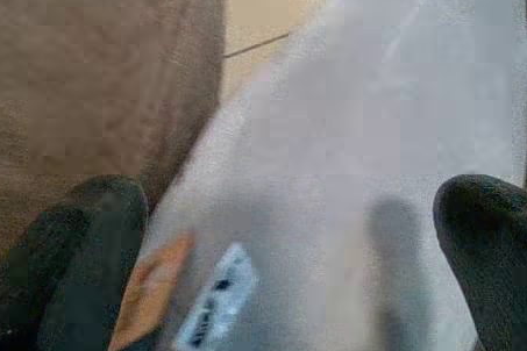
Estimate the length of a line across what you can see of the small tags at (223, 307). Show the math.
Real size ≈ 1.1 cm
Opposite edges: (198, 293), (238, 316)
Size in pixels = √((238 - 198)² + (316 - 293)²) = 46 px
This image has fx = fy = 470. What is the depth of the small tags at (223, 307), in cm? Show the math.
Distance from the camera = focal length · real size / size in pixels = 470 · 1.1 / 46 = 11.2 cm
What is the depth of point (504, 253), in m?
0.077
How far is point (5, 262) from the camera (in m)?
0.068
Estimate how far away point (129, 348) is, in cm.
10.7
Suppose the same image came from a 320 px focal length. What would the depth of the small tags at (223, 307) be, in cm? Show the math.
Distance from the camera = focal length · real size / size in pixels = 320 · 1.1 / 46 = 7.7 cm
